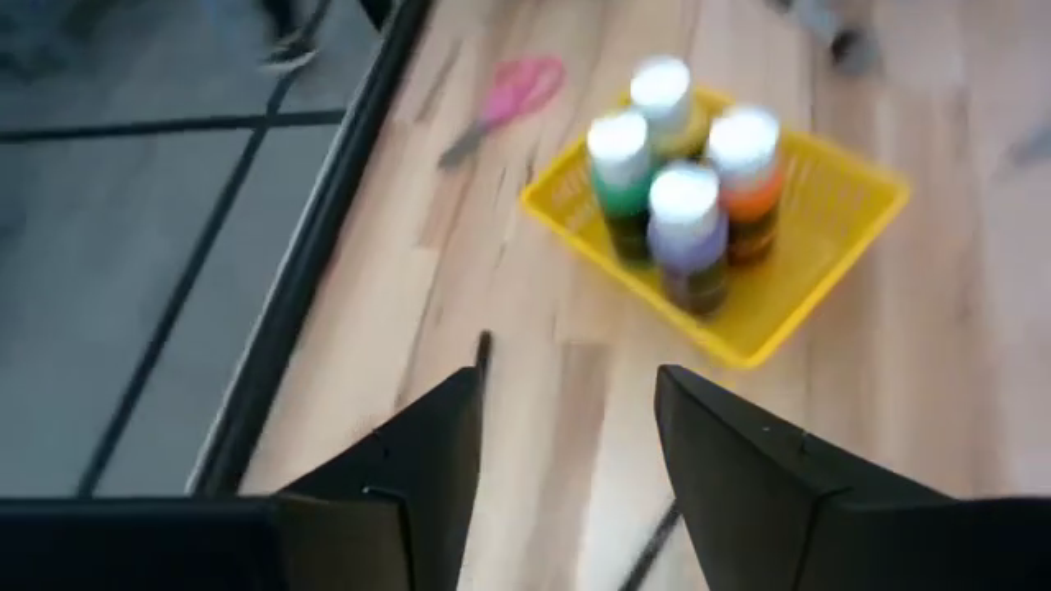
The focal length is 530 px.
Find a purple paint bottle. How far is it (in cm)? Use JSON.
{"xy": [687, 219], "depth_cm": 20.9}
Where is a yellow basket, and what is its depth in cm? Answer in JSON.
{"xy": [844, 197], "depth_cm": 25.7}
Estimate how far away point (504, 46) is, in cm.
44.1
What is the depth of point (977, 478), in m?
0.225
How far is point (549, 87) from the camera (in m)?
0.403
